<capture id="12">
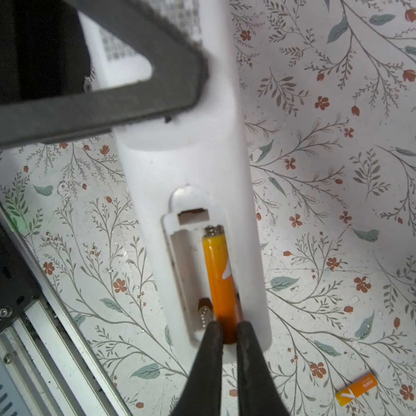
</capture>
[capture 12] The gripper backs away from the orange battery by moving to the left.
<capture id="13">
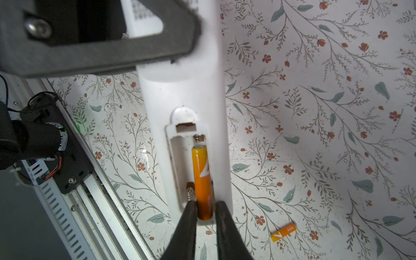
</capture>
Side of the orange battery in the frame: right.
